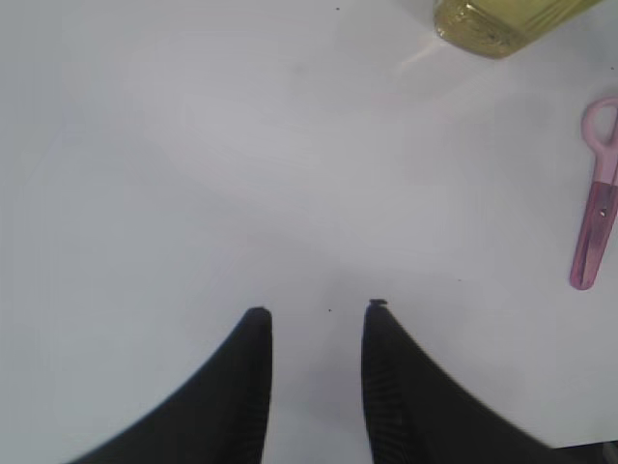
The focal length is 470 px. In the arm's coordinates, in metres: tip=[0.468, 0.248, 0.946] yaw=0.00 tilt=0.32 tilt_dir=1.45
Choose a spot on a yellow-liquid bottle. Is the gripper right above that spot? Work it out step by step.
Yellow-liquid bottle: at (497, 17)
Going straight down, the gripper lands at: (302, 251)
Gap right in the picture ≈ 0.105 m
Gap up in the picture ≈ 0.134 m
Picture right, in the arm's axes = (cos(yaw), sin(yaw)) = (cos(0.00), sin(0.00)) = (1.000, 0.000)
Picture up, in the arm's axes = (-sin(yaw), cos(yaw)) = (0.000, 1.000)
Move = gap right × picture right + gap up × picture up = 0.105 × (1.000, 0.000) + 0.134 × (0.000, 1.000) = (0.105, 0.134) m
New position = tip + move = (0.468, 0.248) + (0.105, 0.134) = (0.573, 0.382) m
Length of the move = √(0.105² + 0.134²) = 0.170 m
Lined up (within 0.02 m)? 0.170 ≥ 0.02, so no
